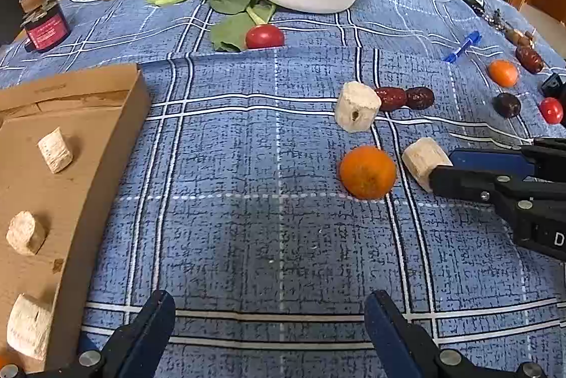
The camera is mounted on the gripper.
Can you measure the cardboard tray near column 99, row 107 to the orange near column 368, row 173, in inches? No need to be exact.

Straight line: 9 in.

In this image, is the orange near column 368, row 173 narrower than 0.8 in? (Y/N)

N.

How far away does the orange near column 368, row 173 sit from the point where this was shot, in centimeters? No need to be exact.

Somewhere near 17 cm.

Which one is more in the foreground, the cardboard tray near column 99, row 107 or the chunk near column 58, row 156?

The chunk.

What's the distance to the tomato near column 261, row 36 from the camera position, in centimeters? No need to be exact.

I'd say 23 cm.

